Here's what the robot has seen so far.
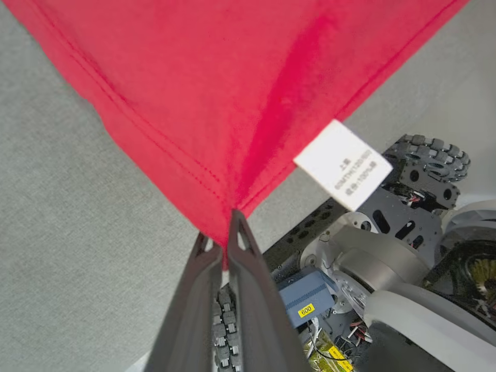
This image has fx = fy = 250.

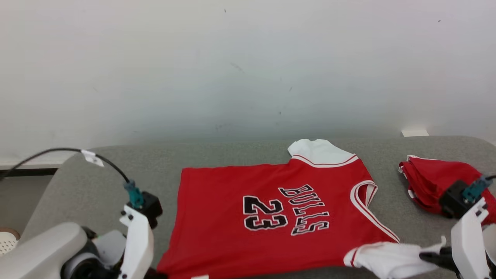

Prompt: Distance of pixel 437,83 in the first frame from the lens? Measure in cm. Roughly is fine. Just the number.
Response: 25

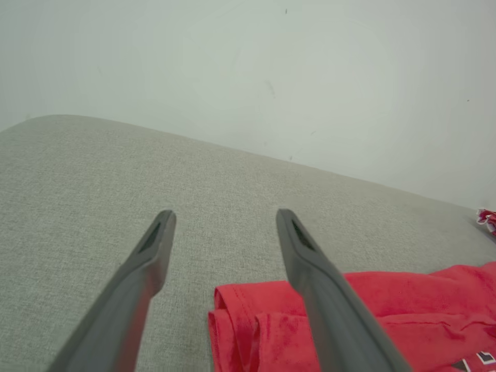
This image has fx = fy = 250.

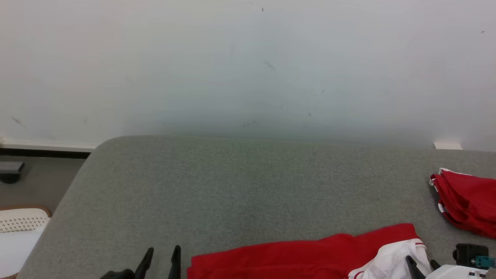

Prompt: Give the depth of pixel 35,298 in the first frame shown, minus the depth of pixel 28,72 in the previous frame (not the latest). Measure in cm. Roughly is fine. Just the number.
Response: -39

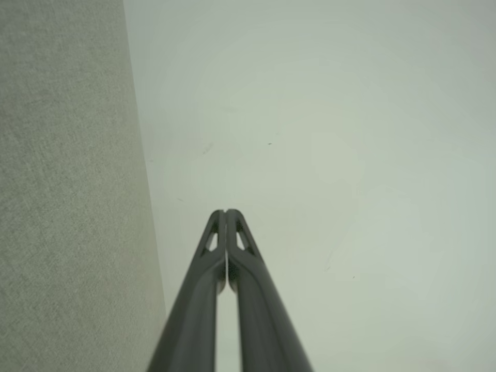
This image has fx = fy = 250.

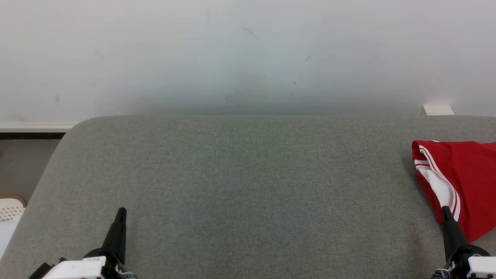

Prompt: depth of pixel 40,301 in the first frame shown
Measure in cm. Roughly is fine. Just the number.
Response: 18

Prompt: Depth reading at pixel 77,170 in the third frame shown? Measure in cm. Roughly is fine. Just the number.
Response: 26

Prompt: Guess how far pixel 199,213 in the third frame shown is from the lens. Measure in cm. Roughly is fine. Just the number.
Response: 26

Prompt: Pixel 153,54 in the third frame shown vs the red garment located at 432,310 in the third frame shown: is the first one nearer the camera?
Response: Nope

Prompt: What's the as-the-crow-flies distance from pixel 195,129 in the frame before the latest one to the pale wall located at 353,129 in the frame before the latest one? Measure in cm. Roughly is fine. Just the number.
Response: 39

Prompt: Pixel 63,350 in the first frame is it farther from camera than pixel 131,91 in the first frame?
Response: Yep

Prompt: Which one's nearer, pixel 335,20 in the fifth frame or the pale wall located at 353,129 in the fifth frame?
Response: pixel 335,20 in the fifth frame

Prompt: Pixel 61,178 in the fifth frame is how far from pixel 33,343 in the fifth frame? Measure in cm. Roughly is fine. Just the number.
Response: 10

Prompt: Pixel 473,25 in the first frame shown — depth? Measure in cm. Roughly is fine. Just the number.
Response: 26

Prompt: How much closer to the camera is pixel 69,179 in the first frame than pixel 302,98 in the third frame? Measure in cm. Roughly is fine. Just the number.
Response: 51

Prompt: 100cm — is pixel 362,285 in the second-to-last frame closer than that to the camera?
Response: Yep

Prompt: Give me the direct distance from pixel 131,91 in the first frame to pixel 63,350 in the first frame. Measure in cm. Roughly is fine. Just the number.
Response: 21

